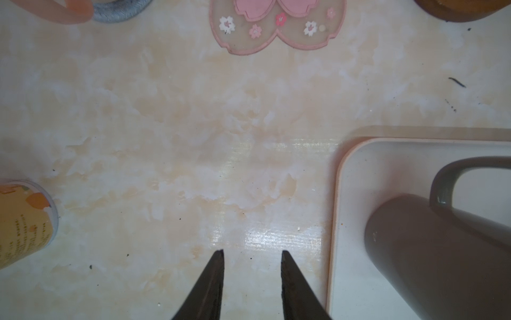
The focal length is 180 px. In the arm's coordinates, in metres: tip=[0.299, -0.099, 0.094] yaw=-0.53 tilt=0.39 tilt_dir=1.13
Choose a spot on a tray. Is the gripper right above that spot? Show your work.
Tray: at (359, 194)
Going straight down, the gripper lands at: (255, 204)
Offset right in the image ≈ 0.099 m
Offset up in the image ≈ 0.011 m
Image right, in the arm's axes = (cos(yaw), sin(yaw)) = (cos(-0.53), sin(-0.53)) = (0.863, -0.506)
Image up, in the arm's axes = (-sin(yaw), cos(yaw)) = (0.506, 0.863)
Move = offset right × image right + offset up × image up = 0.099 × (0.863, -0.506) + 0.011 × (0.506, 0.863) = (0.091, -0.041) m
Target = tip + move = (0.299, -0.099) + (0.091, -0.041) = (0.390, -0.140) m
Distance to move = √(0.091² + (-0.041)²) = 0.100 m
Lined up (within 0.02 m)? 0.100 ≥ 0.02, so no
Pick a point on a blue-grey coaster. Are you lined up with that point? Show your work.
Blue-grey coaster: at (119, 11)
Going straight down, the gripper lands at: (255, 204)
Offset right in the image ≈ -0.122 m
Offset up in the image ≈ 0.168 m
Image right, in the arm's axes = (cos(yaw), sin(yaw)) = (cos(-0.53), sin(-0.53)) = (0.863, -0.506)
Image up, in the arm's axes = (-sin(yaw), cos(yaw)) = (0.506, 0.863)
Move = offset right × image right + offset up × image up = -0.122 × (0.863, -0.506) + 0.168 × (0.506, 0.863) = (-0.020, 0.207) m
Target = tip + move = (0.299, -0.099) + (-0.020, 0.207) = (0.279, 0.108) m
Distance to move = √((-0.020)² + 0.207²) = 0.208 m
Lined up (within 0.02 m)? 0.208 ≥ 0.02, so no
